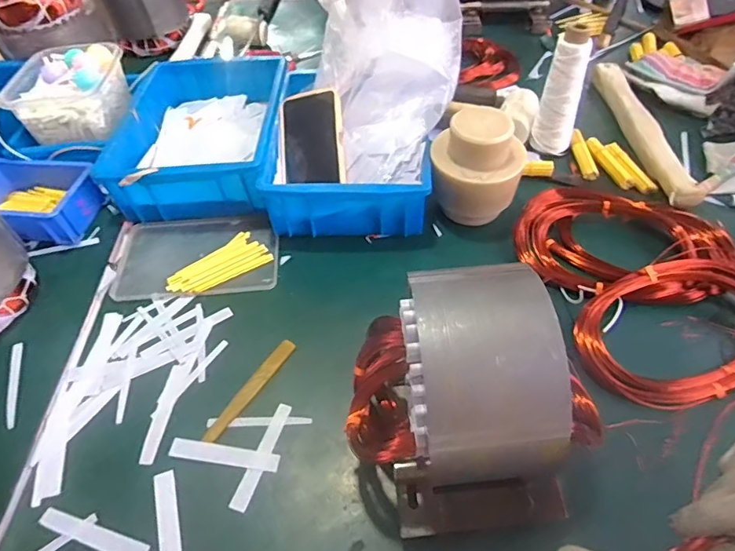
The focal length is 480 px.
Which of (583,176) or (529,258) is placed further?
(583,176)

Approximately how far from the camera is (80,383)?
0.499 metres

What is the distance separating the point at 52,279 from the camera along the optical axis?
0.578 metres

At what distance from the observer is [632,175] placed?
2.114 ft

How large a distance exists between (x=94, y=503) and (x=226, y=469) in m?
0.112

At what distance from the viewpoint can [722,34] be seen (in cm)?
82.7

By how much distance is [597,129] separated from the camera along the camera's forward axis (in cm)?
79.1

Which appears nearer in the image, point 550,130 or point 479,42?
point 550,130

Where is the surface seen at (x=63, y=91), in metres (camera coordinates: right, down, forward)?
(-0.402, -0.245, 0.667)

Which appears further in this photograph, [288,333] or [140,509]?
[288,333]

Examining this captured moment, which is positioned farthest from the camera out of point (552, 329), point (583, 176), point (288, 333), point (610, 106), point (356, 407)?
point (610, 106)

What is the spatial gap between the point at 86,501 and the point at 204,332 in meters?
0.179

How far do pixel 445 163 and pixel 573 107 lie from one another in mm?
229

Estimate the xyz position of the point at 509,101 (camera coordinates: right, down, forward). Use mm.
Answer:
(217, -265, 718)

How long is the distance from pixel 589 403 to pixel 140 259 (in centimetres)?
51.4

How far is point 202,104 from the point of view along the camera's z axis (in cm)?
75.4

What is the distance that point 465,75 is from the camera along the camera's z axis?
879 millimetres

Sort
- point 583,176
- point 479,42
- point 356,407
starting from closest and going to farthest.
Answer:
point 356,407 → point 583,176 → point 479,42

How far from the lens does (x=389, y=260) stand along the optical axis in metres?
0.591

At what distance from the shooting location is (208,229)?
625 mm

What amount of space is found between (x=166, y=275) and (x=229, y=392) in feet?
0.599

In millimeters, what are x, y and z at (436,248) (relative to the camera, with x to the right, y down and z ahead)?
(87, -34, 600)

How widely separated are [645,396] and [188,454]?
0.437 meters
